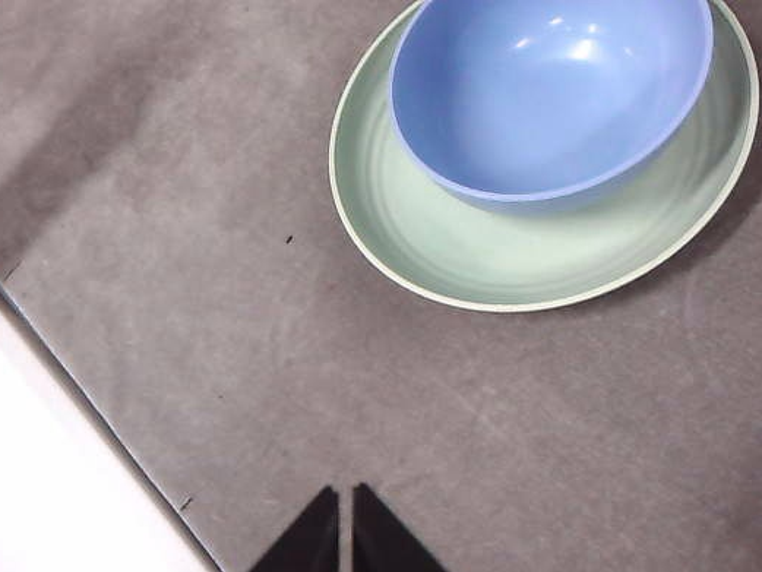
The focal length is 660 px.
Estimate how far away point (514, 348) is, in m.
0.32
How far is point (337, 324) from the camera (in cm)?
35.3
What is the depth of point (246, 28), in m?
0.44
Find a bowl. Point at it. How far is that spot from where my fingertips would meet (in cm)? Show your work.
Where the fingertips would meet: at (347, 507), depth ≈ 12.3 cm
Bowl: at (550, 91), depth ≈ 34.0 cm
Ahead = object depth − fingertip depth = 34.0 − 12.3 = 21.7 cm
Right of the fingertips ≈ 10.6 cm
Down from the fingertips ≈ -16.2 cm
Straight-line distance = √(ahead² + right² + down²) = √(21.7² + 10.6² + (-16.2)²) = 29.1 cm
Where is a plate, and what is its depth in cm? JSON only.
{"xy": [506, 249], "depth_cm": 32.6}
